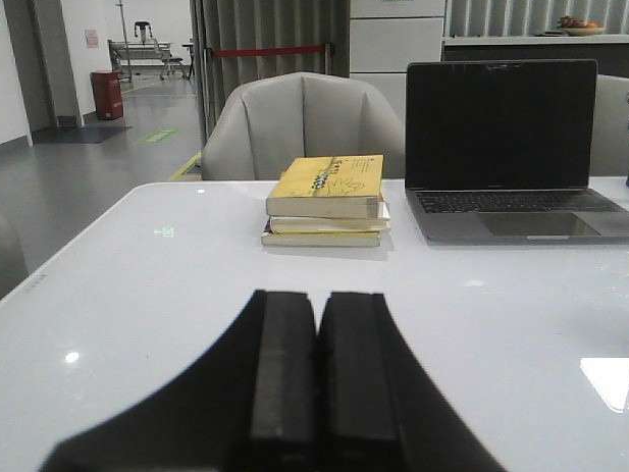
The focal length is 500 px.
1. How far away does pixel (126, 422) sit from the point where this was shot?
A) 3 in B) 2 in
A
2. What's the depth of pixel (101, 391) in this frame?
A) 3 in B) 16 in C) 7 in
B
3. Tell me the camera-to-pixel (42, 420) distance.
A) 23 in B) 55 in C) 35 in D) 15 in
D
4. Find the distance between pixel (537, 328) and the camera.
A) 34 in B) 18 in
B
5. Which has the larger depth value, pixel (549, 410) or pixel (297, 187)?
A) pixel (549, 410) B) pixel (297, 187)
B
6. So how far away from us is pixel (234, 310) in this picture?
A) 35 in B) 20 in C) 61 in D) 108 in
B
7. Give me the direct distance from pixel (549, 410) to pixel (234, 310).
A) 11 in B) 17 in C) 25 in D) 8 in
A
